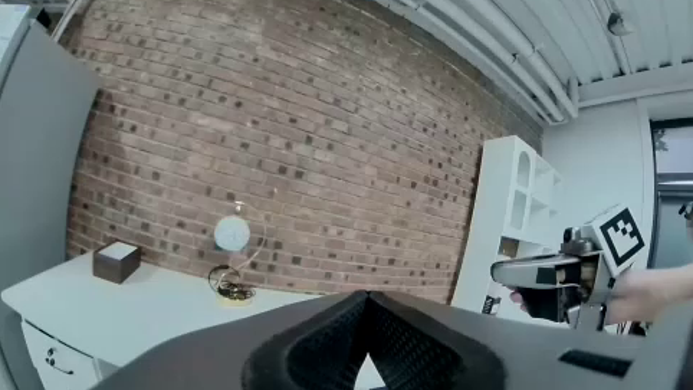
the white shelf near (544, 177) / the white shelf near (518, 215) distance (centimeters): 57.6
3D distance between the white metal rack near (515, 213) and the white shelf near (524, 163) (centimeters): 37.1
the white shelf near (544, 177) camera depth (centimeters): 154.2
